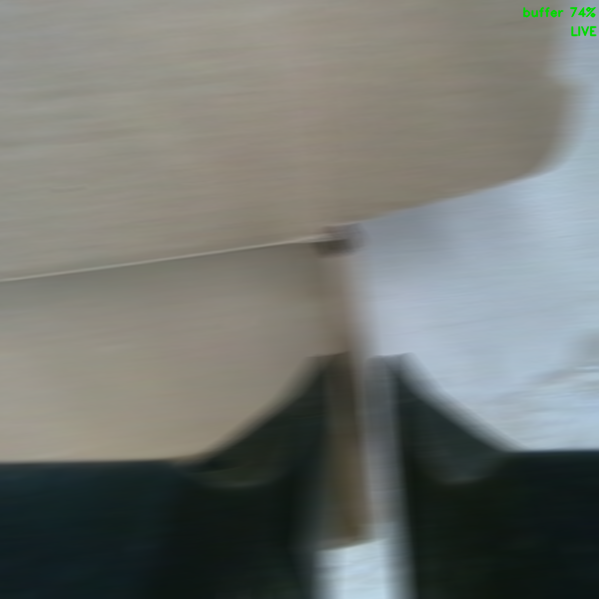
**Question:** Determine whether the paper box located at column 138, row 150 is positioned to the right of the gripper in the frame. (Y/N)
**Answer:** N

